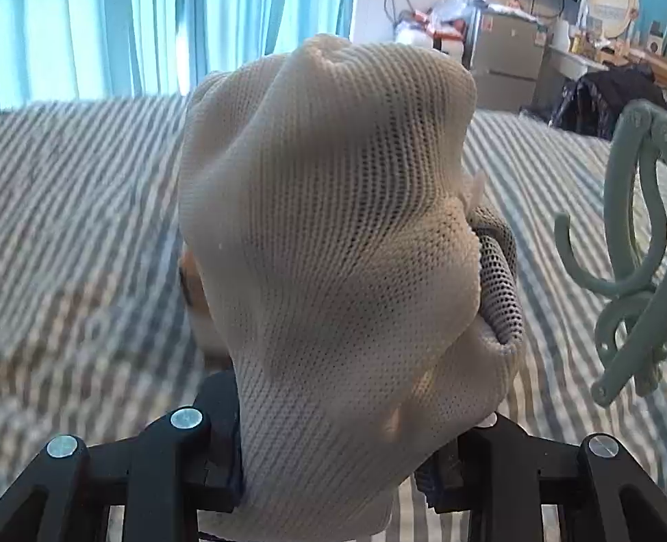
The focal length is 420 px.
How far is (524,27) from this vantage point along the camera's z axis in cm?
162.4

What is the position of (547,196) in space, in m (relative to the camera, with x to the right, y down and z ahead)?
(0.290, -0.095, 0.512)

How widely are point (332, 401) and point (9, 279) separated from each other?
441 millimetres

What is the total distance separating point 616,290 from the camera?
152mm

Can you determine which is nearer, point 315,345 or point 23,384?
point 315,345

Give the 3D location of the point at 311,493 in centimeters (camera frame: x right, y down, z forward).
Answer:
(-0.4, 4.1, 6.9)

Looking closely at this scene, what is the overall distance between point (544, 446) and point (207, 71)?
8.112ft

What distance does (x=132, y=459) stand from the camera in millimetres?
66

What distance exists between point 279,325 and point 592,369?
14.14 inches

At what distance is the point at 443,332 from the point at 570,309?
394 millimetres

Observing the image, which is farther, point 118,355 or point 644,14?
point 644,14

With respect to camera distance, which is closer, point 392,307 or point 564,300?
point 392,307

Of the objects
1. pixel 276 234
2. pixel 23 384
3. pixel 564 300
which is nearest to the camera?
pixel 276 234

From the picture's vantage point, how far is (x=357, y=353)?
0.061 m

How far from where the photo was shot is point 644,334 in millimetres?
142

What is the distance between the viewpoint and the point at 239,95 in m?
0.064

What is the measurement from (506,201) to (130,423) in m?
0.477

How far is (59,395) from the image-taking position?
0.889 ft

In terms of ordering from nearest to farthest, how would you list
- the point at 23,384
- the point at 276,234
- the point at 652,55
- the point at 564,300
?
the point at 276,234
the point at 23,384
the point at 564,300
the point at 652,55

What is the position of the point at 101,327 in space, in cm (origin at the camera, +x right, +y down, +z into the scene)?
(-19.7, 5.2, 31.9)

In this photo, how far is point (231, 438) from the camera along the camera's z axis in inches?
2.96

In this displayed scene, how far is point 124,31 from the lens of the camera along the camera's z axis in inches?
45.83

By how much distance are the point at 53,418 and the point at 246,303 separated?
0.991ft
